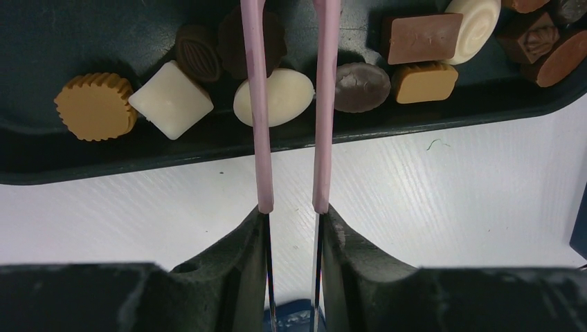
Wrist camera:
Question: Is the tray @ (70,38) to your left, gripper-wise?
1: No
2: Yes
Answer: 2

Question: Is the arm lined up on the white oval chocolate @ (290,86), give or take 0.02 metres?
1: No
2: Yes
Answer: 1

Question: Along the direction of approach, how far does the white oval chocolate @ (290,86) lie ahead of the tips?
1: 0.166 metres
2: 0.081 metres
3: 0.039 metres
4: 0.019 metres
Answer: 3

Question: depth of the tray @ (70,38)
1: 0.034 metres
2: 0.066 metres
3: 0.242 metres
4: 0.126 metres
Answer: 4

